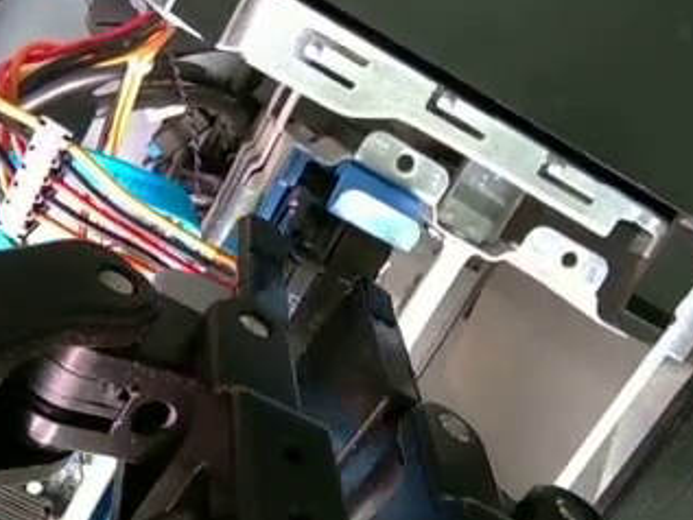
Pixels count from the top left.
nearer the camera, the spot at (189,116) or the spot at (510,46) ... The spot at (510,46).
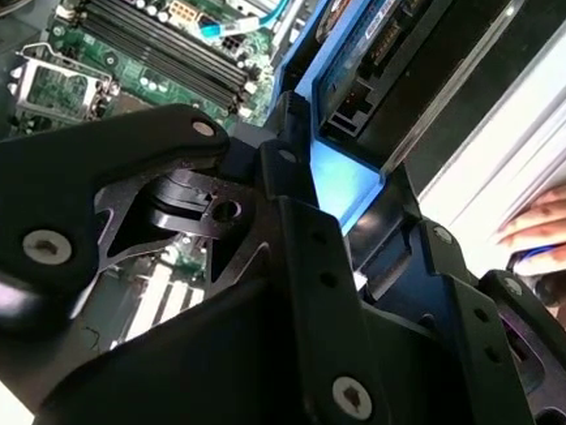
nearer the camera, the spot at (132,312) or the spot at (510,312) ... The spot at (510,312).
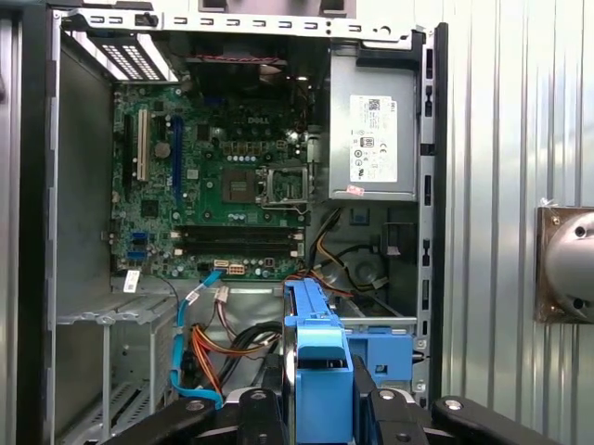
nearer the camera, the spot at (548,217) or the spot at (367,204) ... The spot at (367,204).
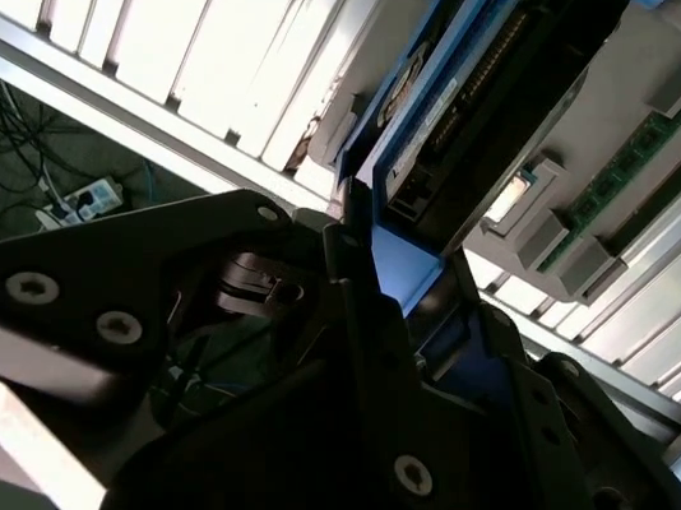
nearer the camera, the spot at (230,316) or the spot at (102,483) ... The spot at (102,483).
